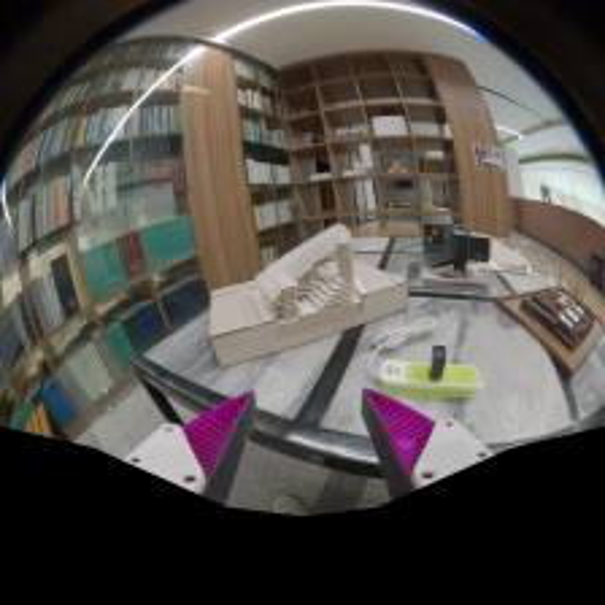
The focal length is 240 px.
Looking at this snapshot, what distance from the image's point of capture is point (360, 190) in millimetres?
5680

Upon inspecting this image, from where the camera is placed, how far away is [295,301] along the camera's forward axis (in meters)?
0.535

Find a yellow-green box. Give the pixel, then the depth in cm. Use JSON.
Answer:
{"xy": [428, 376], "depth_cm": 36.7}

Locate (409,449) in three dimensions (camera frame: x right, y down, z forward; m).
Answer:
(0.047, 0.066, 0.082)

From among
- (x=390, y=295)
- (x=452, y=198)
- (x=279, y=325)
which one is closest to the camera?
(x=279, y=325)

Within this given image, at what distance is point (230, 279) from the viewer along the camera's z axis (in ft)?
6.594

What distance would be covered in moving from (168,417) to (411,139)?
343.1cm

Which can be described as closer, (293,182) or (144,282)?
(144,282)

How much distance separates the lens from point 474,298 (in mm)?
653

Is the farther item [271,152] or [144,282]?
[271,152]

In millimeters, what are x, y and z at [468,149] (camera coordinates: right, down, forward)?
(2043, -1877, 1847)

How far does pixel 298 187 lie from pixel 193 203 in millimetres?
1986

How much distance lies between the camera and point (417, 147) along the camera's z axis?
2546mm

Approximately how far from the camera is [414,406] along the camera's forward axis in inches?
13.58

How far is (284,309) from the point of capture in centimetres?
53.4

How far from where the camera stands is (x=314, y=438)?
321mm

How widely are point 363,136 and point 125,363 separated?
3.509 m

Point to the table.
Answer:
(501, 379)

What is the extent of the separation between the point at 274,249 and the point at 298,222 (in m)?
0.842
